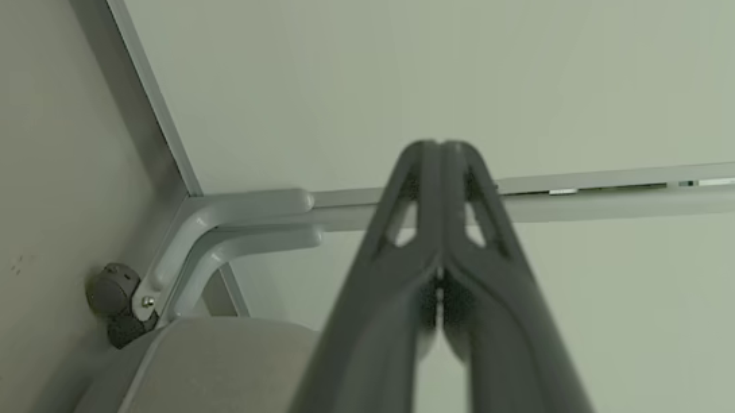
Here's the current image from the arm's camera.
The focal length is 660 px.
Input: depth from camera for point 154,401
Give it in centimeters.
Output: approximately 71.3cm
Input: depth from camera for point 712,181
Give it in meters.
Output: approximately 0.854m
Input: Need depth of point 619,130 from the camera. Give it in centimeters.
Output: approximately 81.9cm
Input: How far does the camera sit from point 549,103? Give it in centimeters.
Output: approximately 80.5cm
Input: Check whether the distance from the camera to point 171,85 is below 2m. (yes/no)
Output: yes
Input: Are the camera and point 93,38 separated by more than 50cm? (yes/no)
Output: yes
